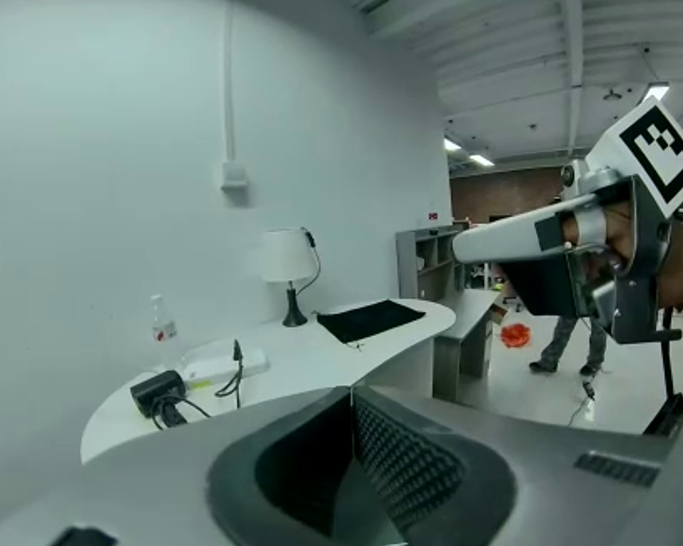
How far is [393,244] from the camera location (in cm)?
153.0

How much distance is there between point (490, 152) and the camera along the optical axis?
430.8cm

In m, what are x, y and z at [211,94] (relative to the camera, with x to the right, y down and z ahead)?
(-0.476, -0.646, 0.743)

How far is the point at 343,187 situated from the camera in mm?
1216

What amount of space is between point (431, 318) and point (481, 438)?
2.809ft

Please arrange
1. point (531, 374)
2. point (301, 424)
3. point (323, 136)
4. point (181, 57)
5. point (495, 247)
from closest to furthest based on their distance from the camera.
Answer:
point (301, 424)
point (495, 247)
point (181, 57)
point (323, 136)
point (531, 374)

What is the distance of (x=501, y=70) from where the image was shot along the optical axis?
1.84 m

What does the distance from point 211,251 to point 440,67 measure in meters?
2.63

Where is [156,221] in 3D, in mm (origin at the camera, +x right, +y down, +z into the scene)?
(-585, -161, 687)

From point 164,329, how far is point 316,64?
1.31 metres

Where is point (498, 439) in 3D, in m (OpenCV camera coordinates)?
(0.047, 0.051, 0.061)

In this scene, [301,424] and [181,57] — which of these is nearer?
[301,424]

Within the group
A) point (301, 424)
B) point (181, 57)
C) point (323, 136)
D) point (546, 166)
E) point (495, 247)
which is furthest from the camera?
point (546, 166)

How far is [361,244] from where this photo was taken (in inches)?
52.48

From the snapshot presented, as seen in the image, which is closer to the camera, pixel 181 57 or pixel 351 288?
pixel 181 57

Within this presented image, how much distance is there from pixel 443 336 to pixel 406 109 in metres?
1.57

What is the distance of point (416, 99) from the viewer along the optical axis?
167.2cm

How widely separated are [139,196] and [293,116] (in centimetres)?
69.7

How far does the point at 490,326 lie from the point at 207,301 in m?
1.99

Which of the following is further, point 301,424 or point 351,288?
point 351,288

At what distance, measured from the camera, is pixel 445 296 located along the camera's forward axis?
195.5 cm

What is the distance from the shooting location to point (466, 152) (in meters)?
4.01

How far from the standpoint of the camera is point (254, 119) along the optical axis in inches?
34.25
